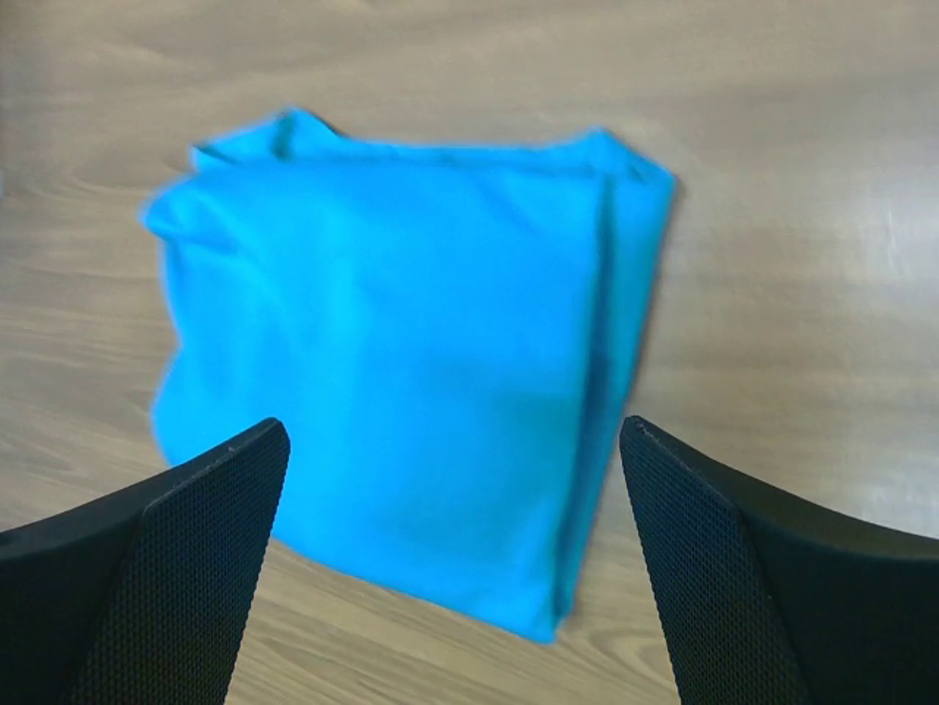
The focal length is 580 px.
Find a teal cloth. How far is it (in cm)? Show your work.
Pixel: (432, 307)
Endpoints: (318, 562), (426, 147)
Span in pixels = √((426 - 318)² + (562 - 147)²) = 429 px
Actual span ≈ 19.0 cm
Distance from the camera = focal length × actual span / span in pixels = 580 × 19.0 / 429 = 25.7 cm
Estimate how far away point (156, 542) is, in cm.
8.9
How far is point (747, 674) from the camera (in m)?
0.081
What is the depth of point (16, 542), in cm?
7.4
